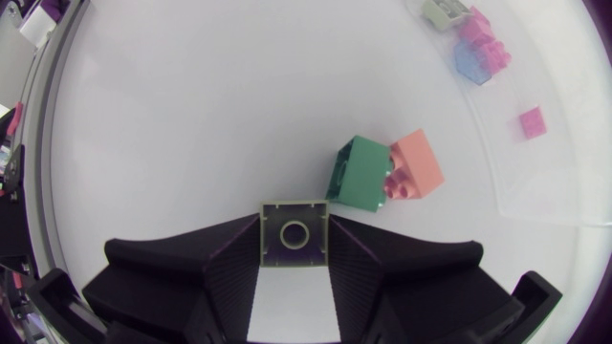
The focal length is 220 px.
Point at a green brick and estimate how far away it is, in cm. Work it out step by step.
Pixel: (359, 172)
Opposite edges: (353, 206), (371, 140)
Apparent size = √((371 − 353)² + (206 − 140)²) = 68 px
True size ≈ 3.1 cm
Depth = focal length × true size ÷ apparent size = 220 × 3.1 ÷ 68 = 10.0 cm
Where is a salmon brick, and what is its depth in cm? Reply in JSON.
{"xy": [415, 164], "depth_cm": 9.6}
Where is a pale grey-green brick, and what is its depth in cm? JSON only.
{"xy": [293, 234], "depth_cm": 9.2}
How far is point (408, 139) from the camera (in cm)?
9.8
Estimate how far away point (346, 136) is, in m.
0.128
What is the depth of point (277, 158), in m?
0.122
